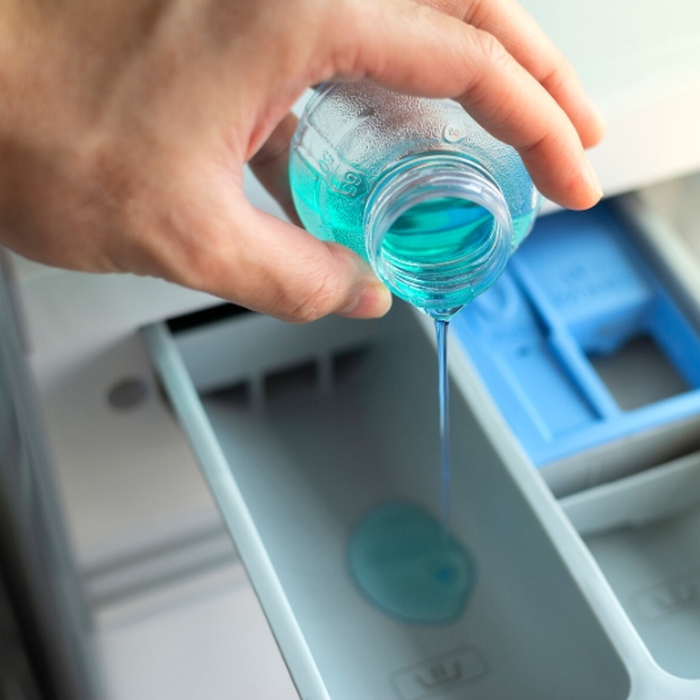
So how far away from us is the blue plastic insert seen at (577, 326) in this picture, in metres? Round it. around 0.46 m
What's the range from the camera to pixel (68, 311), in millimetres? around 417 mm
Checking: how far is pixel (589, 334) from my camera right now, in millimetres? around 467 mm
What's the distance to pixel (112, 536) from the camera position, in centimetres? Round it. around 50 cm
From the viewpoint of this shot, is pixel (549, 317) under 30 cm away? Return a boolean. false
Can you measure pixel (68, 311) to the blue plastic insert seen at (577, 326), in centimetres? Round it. around 14 cm
